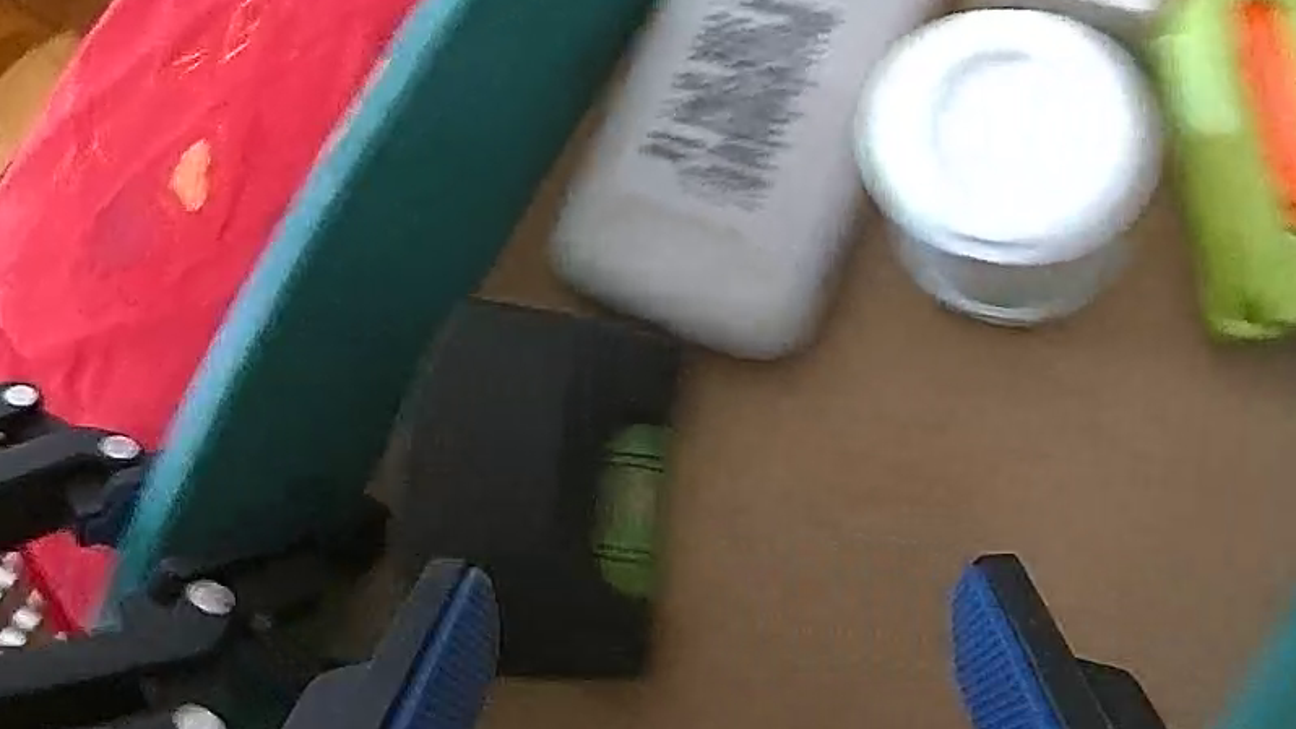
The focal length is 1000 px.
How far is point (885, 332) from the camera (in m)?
0.186
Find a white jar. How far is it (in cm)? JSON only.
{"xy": [1014, 148], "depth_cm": 14.1}
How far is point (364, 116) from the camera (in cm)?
16.7
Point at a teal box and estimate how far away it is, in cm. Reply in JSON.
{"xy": [340, 237], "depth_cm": 17.0}
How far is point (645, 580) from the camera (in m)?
0.175
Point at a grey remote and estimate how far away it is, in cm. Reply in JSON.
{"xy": [746, 75], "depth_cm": 18.8}
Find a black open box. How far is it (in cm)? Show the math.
Location: (551, 481)
Opposite edges: (506, 677), (553, 310)
Apparent size = √((553 − 506)² + (677 − 310)²) = 370 px
Actual size ≈ 6.3 cm
Distance = focal length × actual size ÷ apparent size = 1000 × 6.3 ÷ 370 = 17.0 cm
